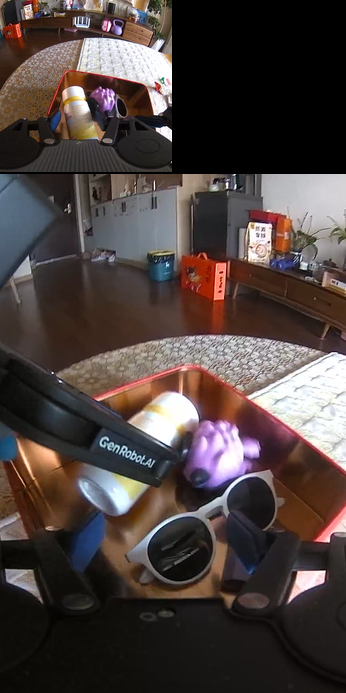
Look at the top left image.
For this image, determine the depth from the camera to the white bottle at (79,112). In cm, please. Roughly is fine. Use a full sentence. The white bottle at (79,112) has a depth from the camera of 13 cm.
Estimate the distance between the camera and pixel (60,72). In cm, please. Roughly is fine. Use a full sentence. Measured from the camera, pixel (60,72) is 28 cm away.
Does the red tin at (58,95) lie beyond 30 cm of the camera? no
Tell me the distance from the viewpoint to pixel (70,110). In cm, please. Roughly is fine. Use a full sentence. In this image, the depth of pixel (70,110) is roughly 13 cm.
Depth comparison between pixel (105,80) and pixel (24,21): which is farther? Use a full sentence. For pixel (105,80) versus pixel (24,21), the deeper object is pixel (24,21).
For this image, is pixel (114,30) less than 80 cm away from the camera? no
